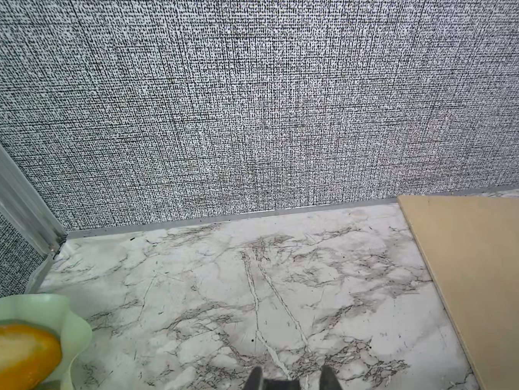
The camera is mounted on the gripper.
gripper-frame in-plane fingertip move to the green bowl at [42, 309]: left 317mm, down 146mm
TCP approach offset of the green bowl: 192mm
